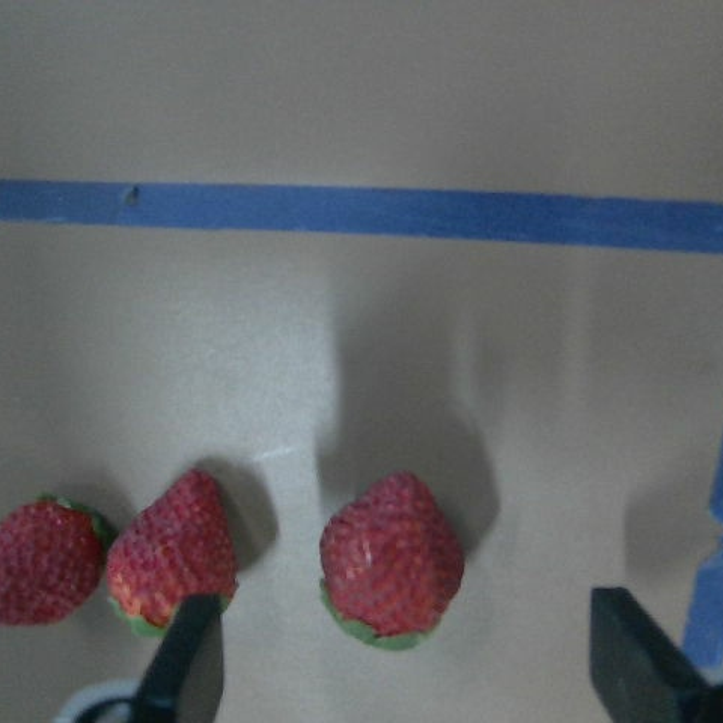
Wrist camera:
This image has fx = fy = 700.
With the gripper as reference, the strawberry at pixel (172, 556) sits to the left.
